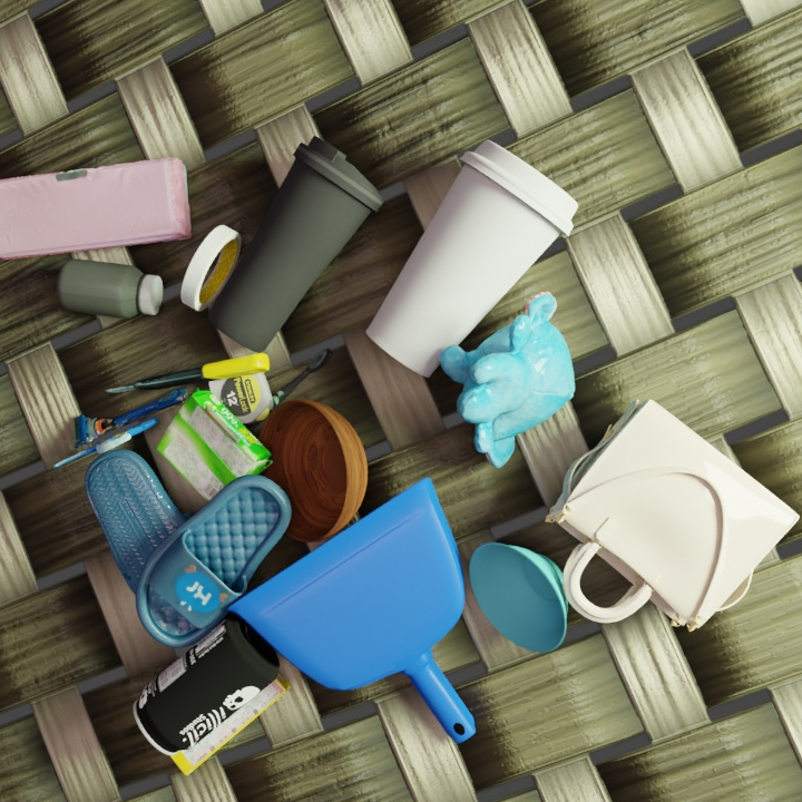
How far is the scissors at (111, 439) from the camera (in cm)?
111.6
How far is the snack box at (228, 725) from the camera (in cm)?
112.2
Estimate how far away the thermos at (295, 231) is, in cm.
107.6
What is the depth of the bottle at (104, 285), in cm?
113.4
